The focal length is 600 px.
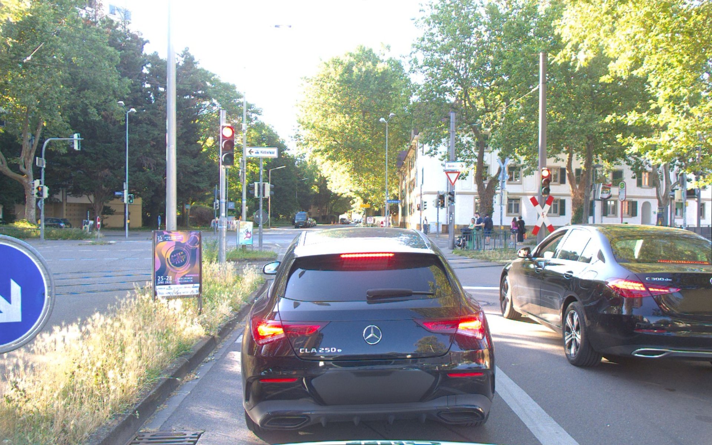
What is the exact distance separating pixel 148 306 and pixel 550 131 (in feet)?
95.1

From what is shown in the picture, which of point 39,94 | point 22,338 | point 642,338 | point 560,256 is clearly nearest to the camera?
point 22,338

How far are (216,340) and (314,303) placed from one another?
3.93 meters

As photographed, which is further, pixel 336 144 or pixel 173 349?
pixel 336 144

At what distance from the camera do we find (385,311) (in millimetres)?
3660

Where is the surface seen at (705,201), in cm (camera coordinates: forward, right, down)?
(6507, 3733, -184)

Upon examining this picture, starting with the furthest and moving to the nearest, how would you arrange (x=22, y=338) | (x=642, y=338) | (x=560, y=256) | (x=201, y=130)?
(x=201, y=130) > (x=560, y=256) > (x=642, y=338) > (x=22, y=338)

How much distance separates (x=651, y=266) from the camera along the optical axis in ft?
18.3

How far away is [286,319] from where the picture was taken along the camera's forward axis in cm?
376

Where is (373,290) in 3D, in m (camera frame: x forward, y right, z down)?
(3.78, 0.08, 0.43)

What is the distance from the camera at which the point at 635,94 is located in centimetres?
3543

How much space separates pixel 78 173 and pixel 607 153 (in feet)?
151

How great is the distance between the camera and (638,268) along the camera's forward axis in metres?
5.59

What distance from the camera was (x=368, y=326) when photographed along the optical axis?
359 cm

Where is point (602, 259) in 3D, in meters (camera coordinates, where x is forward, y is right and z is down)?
(6.08, 2.44, 0.40)

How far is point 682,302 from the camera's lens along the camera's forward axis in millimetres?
5278

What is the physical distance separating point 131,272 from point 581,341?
1433cm

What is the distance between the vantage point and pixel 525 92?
3518cm

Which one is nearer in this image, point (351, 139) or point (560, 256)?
point (560, 256)

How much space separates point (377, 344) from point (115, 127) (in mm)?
56478

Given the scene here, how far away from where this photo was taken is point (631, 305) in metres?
5.39

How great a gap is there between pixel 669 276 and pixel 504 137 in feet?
104

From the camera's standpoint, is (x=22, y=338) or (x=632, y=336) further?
(x=632, y=336)
